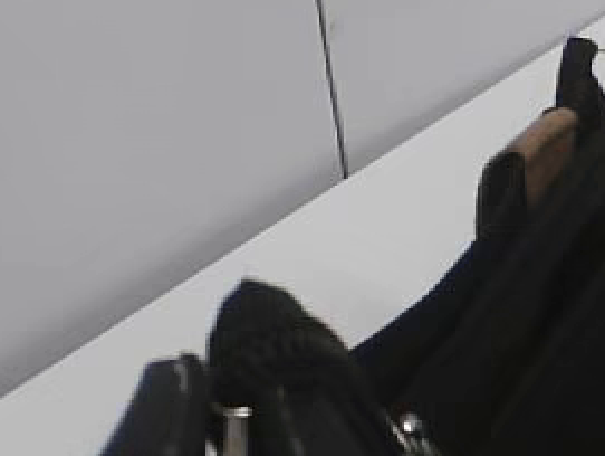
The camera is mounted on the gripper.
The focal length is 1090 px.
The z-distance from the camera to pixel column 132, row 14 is 511 millimetres.
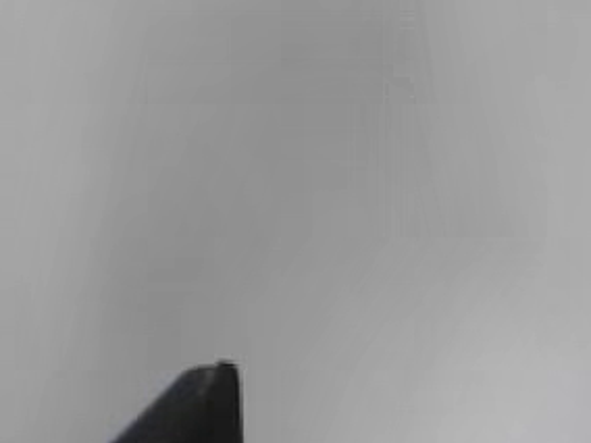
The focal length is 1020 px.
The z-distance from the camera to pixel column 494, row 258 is 300 millimetres.
